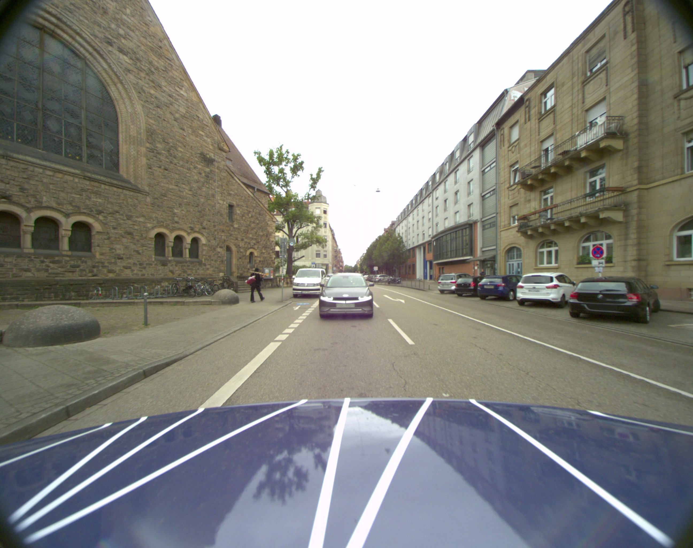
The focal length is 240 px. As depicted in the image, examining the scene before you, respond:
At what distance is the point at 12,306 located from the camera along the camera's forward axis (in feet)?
27.0

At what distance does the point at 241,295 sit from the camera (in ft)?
55.8

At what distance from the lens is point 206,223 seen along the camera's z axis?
1670 centimetres

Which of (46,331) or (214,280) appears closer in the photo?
(46,331)

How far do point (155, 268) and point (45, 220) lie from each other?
443cm

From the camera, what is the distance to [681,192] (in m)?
10.5

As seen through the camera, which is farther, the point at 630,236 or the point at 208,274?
the point at 208,274

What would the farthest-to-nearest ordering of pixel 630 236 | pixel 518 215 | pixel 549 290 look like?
pixel 518 215
pixel 630 236
pixel 549 290

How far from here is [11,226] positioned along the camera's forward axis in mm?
9685

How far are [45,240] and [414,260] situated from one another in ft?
169

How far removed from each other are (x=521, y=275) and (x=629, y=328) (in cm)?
1468

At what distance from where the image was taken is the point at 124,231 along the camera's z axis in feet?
41.3

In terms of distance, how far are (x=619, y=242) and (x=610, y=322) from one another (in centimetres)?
731

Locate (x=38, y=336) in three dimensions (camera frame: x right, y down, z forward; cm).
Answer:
(-590, 113, 464)

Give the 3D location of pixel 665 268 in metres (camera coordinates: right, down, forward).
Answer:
(14.42, -0.38, 11.06)

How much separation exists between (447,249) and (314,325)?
29.8 meters

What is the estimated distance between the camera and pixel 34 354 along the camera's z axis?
4575 mm

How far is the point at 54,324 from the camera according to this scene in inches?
191

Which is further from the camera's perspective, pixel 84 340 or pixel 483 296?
pixel 483 296

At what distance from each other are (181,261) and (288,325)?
11477 millimetres

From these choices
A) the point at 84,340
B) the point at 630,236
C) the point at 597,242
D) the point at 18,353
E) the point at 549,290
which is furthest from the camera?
the point at 597,242

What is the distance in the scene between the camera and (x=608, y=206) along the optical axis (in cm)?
1304

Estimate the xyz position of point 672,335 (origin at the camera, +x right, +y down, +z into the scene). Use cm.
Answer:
(887, 159, 665)
